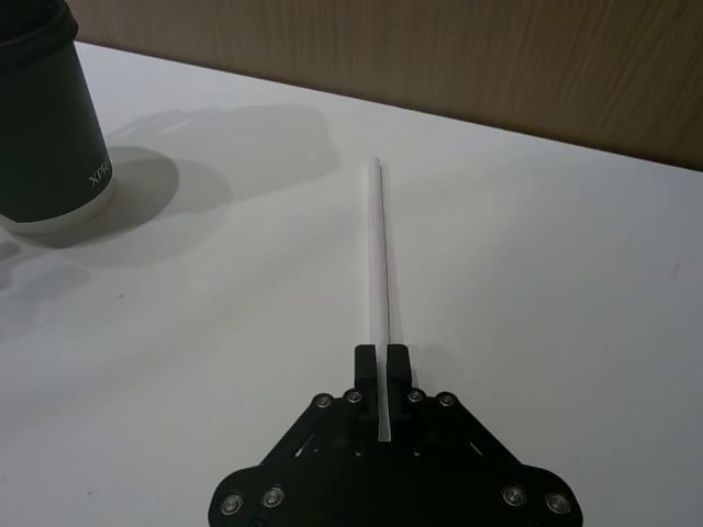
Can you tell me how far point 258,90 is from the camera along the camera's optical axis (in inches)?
13.72

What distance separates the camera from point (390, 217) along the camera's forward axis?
0.246 metres

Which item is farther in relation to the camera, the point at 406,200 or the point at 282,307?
the point at 406,200

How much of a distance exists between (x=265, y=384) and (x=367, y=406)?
5.2cm

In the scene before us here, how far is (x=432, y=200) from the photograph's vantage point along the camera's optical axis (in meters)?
0.257

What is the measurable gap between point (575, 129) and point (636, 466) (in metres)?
0.223

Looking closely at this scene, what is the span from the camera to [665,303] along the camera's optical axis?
215 mm

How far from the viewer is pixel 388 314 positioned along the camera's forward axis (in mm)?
202

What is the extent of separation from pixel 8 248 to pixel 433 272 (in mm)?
220

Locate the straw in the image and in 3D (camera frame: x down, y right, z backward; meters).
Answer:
(379, 251), at (-0.006, 0.013, -0.225)

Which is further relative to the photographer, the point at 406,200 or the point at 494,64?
the point at 494,64

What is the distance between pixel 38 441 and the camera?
0.523 feet

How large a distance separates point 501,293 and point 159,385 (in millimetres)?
162

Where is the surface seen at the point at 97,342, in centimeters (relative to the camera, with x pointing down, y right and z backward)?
(3.4, -11.2, -18.8)

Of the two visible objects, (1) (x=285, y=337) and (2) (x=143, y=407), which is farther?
(1) (x=285, y=337)

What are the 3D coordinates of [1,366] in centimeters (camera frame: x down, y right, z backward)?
(4.3, -14.7, -17.8)

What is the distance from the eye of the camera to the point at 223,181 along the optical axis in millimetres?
265

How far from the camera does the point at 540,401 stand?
17.8cm
